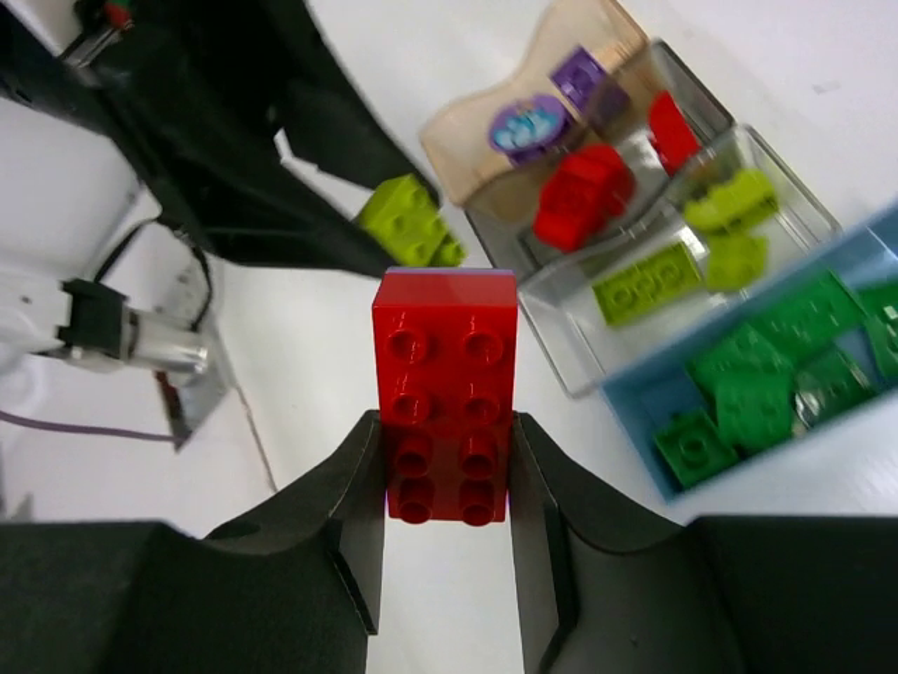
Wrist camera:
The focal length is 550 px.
Measured along its longest side, the long red brick is about 64 mm.
Edge to edge, the long red brick spans 31 mm.
The distance from the camera to the long red brick comes out to 123 mm.
Measured from the camera, the tan bin is 408 mm away.
